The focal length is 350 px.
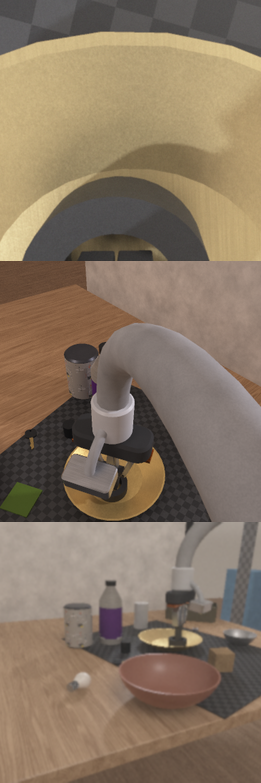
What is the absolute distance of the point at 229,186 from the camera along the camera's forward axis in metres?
0.104

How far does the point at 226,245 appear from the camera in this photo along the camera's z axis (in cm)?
10.8

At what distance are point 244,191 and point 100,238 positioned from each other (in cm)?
4.7

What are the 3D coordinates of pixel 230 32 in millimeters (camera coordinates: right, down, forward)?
(30, -30, 103)

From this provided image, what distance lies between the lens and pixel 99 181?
0.104m

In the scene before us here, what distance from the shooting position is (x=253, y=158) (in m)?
0.097

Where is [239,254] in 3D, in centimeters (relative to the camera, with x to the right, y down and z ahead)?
(3.5, 4.0, 10.9)

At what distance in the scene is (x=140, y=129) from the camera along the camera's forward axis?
0.098 metres

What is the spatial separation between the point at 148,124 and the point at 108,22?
0.033 meters

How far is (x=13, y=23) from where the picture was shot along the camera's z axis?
10.6 cm

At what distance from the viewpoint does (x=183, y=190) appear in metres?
0.107

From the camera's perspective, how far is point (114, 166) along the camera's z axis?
4.17 inches

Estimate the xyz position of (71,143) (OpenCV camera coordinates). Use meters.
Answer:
(-0.017, 0.004, 0.101)

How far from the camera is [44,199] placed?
10.9cm
